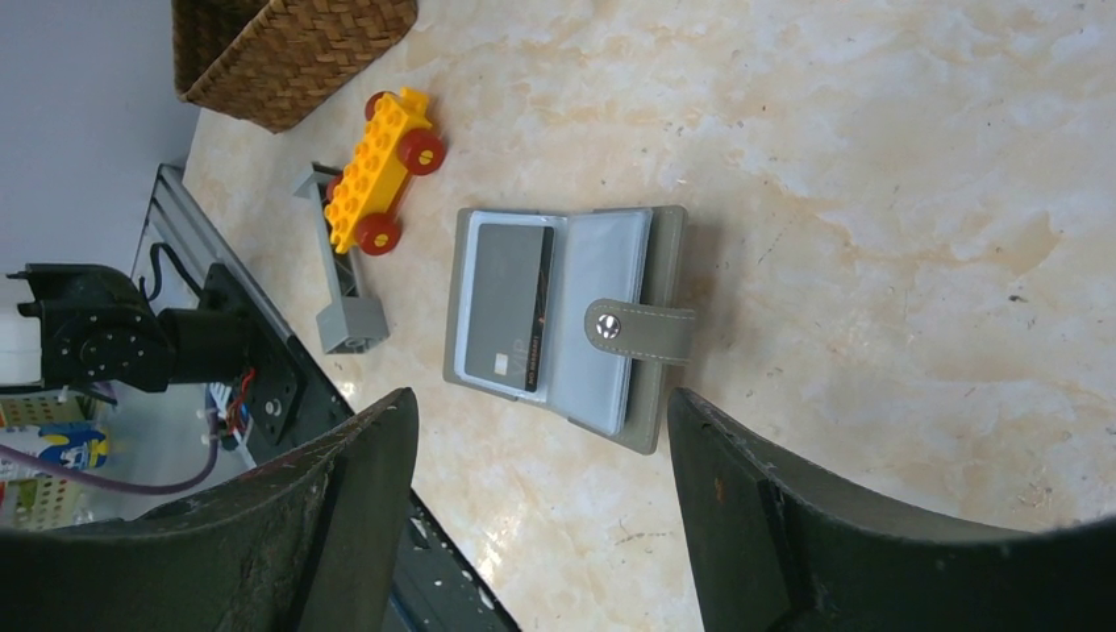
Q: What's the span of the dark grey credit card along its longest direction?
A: About 8.5 centimeters, I think.
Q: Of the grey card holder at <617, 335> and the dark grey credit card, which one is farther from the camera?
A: the dark grey credit card
